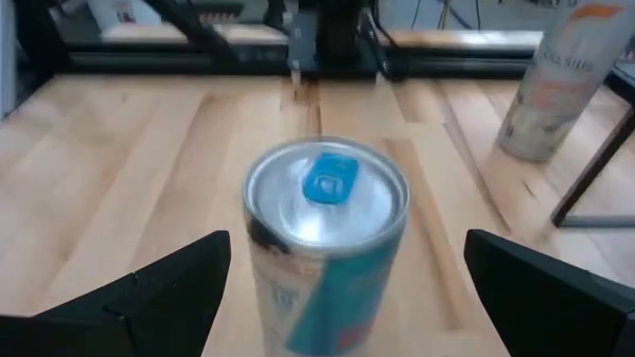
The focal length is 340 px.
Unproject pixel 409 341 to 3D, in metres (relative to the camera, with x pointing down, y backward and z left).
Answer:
(0.099, -0.205, -0.056)

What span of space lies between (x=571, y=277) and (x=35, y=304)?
281mm

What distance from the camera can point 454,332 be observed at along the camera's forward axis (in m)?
0.210

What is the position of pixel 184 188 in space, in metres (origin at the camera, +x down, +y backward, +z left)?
(0.008, -0.297, 0.114)

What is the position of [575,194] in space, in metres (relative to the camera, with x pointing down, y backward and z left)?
(0.012, -0.253, -0.193)

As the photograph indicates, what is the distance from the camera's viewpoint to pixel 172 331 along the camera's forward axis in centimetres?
7.2

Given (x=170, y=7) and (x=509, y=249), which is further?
(x=170, y=7)

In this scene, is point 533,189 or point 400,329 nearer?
point 400,329

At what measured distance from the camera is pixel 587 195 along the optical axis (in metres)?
0.303

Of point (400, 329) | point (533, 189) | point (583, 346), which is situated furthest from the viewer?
point (533, 189)

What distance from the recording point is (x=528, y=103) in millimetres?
308

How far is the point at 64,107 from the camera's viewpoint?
387mm

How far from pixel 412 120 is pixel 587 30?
168 millimetres

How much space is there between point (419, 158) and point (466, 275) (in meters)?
0.131

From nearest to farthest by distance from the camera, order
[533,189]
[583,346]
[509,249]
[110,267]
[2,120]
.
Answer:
[583,346] → [509,249] → [110,267] → [533,189] → [2,120]

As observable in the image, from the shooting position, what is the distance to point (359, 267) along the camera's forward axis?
99 millimetres

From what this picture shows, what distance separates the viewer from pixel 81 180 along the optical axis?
301mm

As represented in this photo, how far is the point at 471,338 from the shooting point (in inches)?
8.15

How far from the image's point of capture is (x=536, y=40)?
0.559 m

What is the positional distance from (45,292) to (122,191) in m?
0.096

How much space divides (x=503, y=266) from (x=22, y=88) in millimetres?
513

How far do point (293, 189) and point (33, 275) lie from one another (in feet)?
0.760

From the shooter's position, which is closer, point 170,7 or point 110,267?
point 110,267
